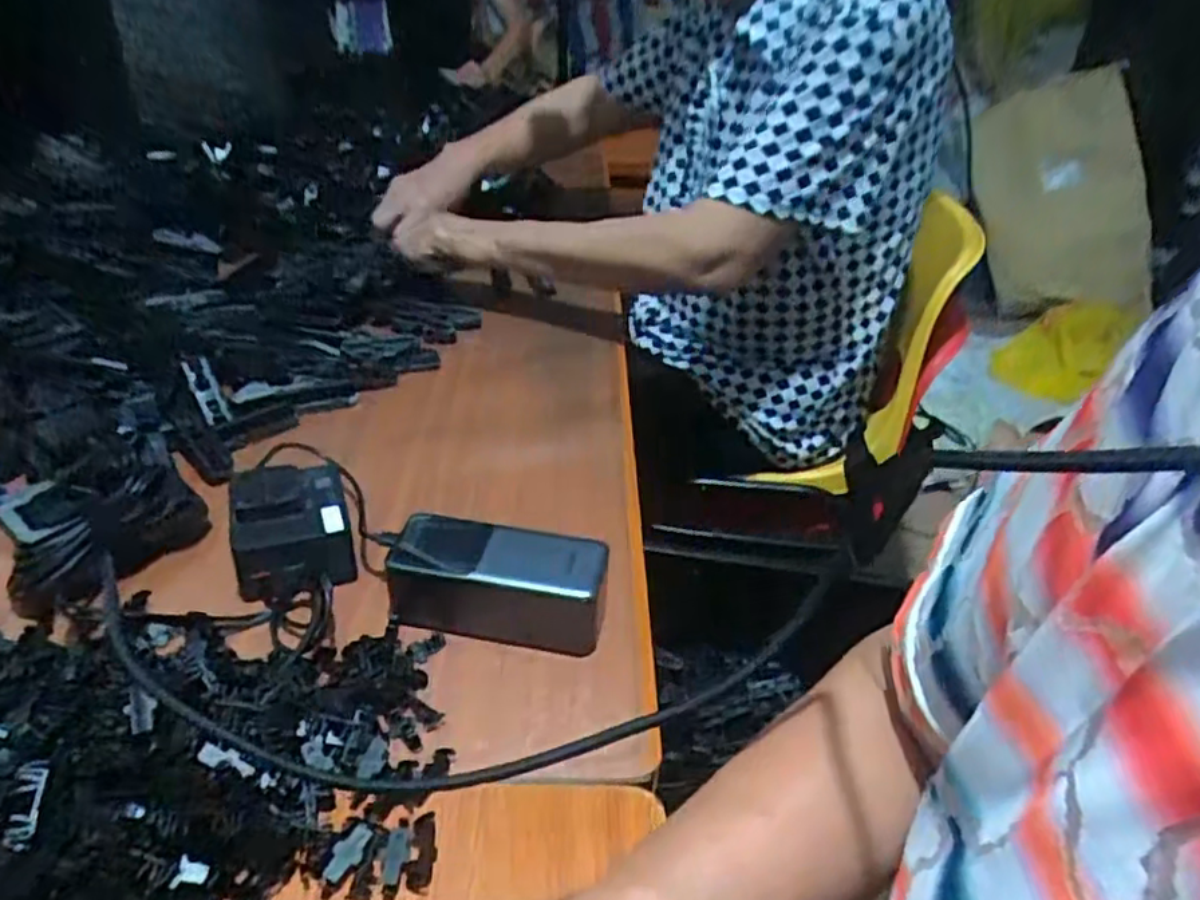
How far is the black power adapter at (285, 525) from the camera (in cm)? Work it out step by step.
Opposite edges: (289, 464), (289, 596)
True size: about 8.5 cm
Apparent size = 596 - 464 = 132 px
Focal length: about 800 px
Depth = focal length * true size / apparent size = 800 * 8.5 / 132 = 51.5 cm
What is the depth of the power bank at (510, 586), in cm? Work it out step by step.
Opposite edges: (384, 563), (605, 598)
True size: about 13.6 cm
Apparent size = sqrt((605 - 384)^2 + (598 - 563)^2) = 224 px
Depth = focal length * true size / apparent size = 800 * 13.6 / 224 = 48.6 cm
